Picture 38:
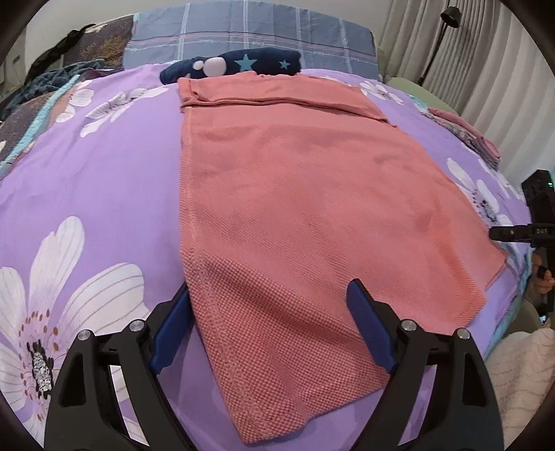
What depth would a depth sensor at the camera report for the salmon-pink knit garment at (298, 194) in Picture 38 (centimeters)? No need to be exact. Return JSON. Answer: {"answer_cm": 16}
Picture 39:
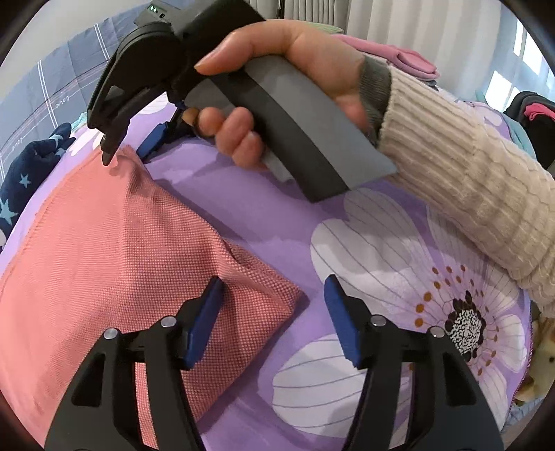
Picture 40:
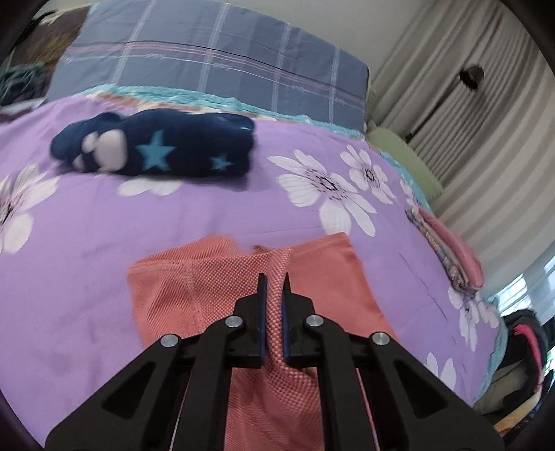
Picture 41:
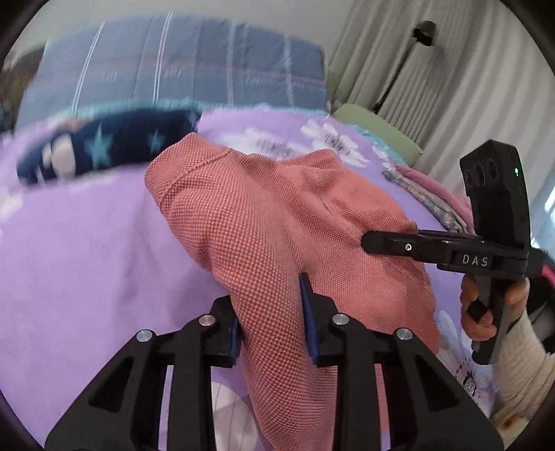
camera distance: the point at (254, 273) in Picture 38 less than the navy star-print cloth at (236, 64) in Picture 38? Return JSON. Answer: {"answer": true}
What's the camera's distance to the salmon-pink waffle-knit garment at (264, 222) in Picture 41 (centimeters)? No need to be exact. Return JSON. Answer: {"answer_cm": 9}
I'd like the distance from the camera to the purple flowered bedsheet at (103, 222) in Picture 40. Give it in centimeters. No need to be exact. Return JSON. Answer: {"answer_cm": 18}
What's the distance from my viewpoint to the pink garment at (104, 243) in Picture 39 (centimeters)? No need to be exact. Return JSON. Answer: {"answer_cm": 12}
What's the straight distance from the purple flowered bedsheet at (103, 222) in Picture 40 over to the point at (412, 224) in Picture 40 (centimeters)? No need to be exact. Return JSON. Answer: {"answer_cm": 67}
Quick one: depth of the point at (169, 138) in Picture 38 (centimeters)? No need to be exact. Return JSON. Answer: {"answer_cm": 19}
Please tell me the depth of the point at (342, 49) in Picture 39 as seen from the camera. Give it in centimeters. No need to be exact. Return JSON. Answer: {"answer_cm": 7}
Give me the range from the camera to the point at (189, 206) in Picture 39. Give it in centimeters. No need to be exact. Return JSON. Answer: {"answer_cm": 14}
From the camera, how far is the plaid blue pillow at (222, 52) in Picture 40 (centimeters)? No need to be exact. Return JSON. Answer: {"answer_cm": 58}
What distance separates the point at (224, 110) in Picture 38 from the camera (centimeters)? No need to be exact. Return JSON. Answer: {"answer_cm": 23}
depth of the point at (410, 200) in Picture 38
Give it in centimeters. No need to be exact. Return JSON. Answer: {"answer_cm": 18}
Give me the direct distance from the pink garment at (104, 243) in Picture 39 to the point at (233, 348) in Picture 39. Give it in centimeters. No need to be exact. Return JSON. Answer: {"answer_cm": 12}
